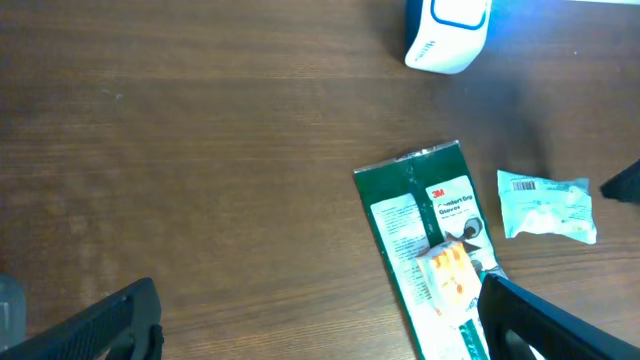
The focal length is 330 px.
How far is the white packet beyond where the jaws currently end, along the gripper axis? Roughly is fine.
Answer: The white packet: 26 cm.
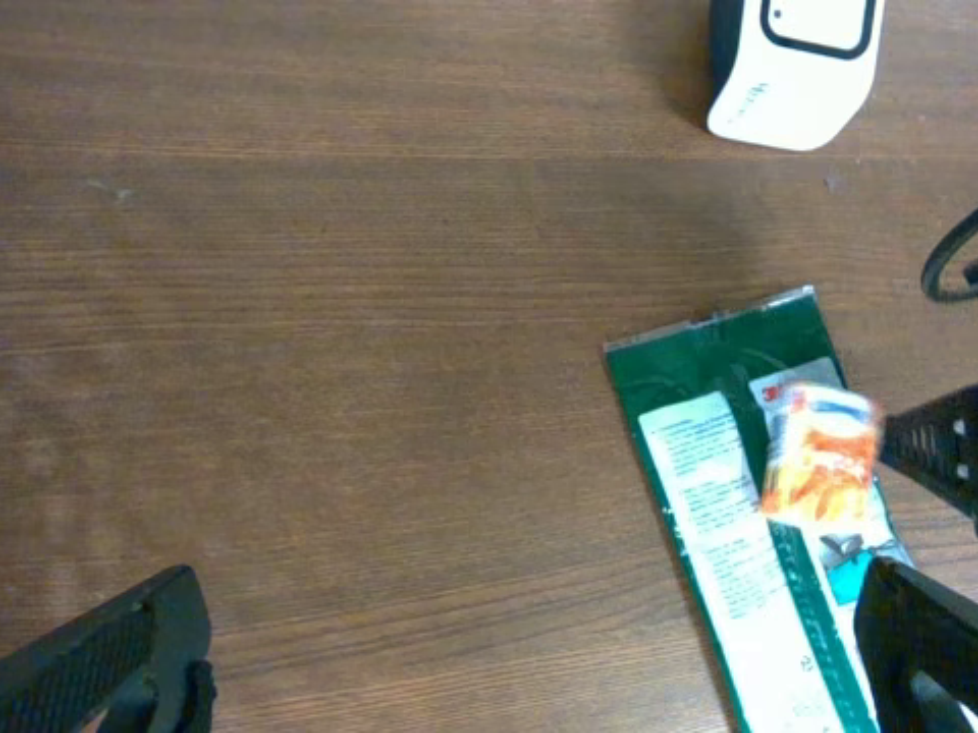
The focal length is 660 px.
How far is the white barcode scanner beyond where the jaws currently end, along the gripper axis? Roughly is fine.
Answer: The white barcode scanner: 36 cm.
